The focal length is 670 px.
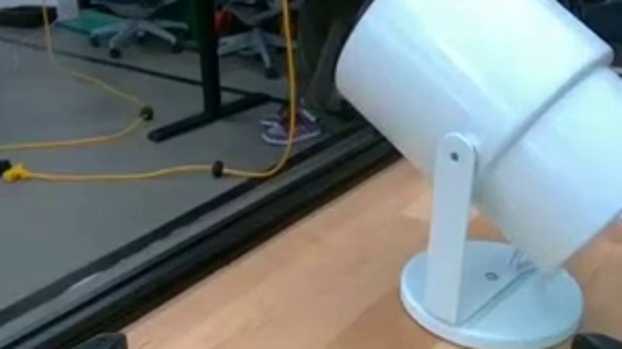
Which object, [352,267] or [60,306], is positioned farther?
[352,267]

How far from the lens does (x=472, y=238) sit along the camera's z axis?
478 mm

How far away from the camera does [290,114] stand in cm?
263.4

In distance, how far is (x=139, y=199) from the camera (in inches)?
82.08

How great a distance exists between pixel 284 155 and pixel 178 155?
1.219 ft

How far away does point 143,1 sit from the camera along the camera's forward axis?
3283 millimetres

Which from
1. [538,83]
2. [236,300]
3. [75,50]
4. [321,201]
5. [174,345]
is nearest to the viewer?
[538,83]

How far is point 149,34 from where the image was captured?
370.8 cm

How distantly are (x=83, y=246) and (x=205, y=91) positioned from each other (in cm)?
98.6

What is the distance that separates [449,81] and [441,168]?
0.133ft

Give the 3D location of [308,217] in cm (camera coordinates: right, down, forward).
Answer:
(-0.2, 3.4, 51.7)

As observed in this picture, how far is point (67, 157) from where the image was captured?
92.23 inches

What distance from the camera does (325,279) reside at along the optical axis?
433mm

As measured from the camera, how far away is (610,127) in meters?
0.30

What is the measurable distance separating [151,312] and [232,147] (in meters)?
2.06

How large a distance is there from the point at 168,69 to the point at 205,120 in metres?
0.81

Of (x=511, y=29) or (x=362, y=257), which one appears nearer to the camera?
(x=511, y=29)

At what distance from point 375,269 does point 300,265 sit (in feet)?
0.16

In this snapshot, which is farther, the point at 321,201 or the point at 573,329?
the point at 321,201

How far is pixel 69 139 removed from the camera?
8.107 feet

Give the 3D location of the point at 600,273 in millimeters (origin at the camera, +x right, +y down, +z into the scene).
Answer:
(190, 66, 439)

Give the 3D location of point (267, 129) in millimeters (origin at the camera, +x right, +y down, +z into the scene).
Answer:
(-169, -170, 2621)

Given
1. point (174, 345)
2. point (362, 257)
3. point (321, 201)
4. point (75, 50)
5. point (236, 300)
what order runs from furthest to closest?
point (75, 50), point (321, 201), point (362, 257), point (236, 300), point (174, 345)
